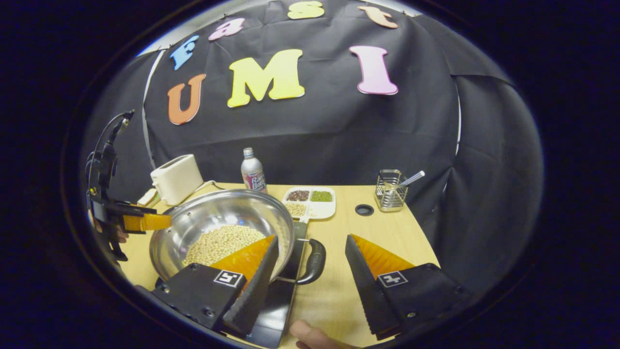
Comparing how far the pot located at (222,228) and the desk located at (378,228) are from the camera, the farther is the desk.
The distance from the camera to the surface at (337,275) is 9 inches.
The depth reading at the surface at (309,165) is 27 inches.
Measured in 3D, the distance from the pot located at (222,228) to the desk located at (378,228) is 14 inches.
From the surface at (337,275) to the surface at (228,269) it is 9 inches.
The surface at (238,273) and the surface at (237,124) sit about 28 inches from each other.
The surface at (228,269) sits 3 inches from the camera.
